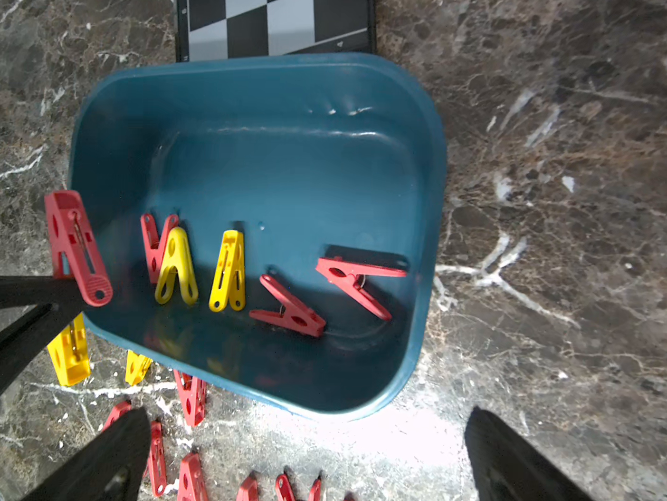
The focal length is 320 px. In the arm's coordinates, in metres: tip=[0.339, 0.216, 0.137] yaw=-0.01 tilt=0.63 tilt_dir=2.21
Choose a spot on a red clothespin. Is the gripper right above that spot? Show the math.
Red clothespin: pixel (296, 318)
Going straight down, the gripper lands at: (381, 330)
Gap right in the image ≈ -0.057 m
Gap up in the image ≈ 0.003 m
Image right, in the arm's axes = (cos(yaw), sin(yaw)) = (cos(-0.01), sin(-0.01)) = (1.000, -0.010)
Image up, in the arm's axes = (-sin(yaw), cos(yaw)) = (0.010, 1.000)
Move = gap right × image right + gap up × image up = -0.057 × (1.000, -0.010) + 0.003 × (0.010, 1.000) = (-0.057, 0.004) m
New position = tip + move = (0.339, 0.216) + (-0.057, 0.004) = (0.282, 0.220) m
Distance to move = √((-0.057)² + 0.004²) = 0.057 m
Lined up (within 0.02 m)? 0.057 ≥ 0.02, so no
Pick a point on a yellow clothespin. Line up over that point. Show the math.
Yellow clothespin: pixel (229, 270)
Going straight down, the gripper lands at: (381, 330)
Gap right in the image ≈ -0.106 m
Gap up in the image ≈ 0.033 m
Image right, in the arm's axes = (cos(yaw), sin(yaw)) = (cos(-0.01), sin(-0.01)) = (1.000, -0.010)
Image up, in the arm's axes = (-sin(yaw), cos(yaw)) = (0.010, 1.000)
Move = gap right × image right + gap up × image up = -0.106 × (1.000, -0.010) + 0.033 × (0.010, 1.000) = (-0.106, 0.034) m
New position = tip + move = (0.339, 0.216) + (-0.106, 0.034) = (0.233, 0.250) m
Distance to move = √((-0.106)² + 0.034²) = 0.111 m
Lined up already (within 0.02 m)? 0.111 ≥ 0.02, so no
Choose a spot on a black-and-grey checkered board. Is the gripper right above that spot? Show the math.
Black-and-grey checkered board: pixel (264, 0)
Going straight down, the gripper lands at: (381, 330)
Gap right in the image ≈ -0.069 m
Gap up in the image ≈ 0.198 m
Image right, in the arm's axes = (cos(yaw), sin(yaw)) = (cos(-0.01), sin(-0.01)) = (1.000, -0.010)
Image up, in the arm's axes = (-sin(yaw), cos(yaw)) = (0.010, 1.000)
Move = gap right × image right + gap up × image up = -0.069 × (1.000, -0.010) + 0.198 × (0.010, 1.000) = (-0.067, 0.199) m
New position = tip + move = (0.339, 0.216) + (-0.067, 0.199) = (0.272, 0.415) m
Distance to move = √((-0.067)² + 0.199²) = 0.210 m
Lined up (within 0.02 m)? 0.210 ≥ 0.02, so no
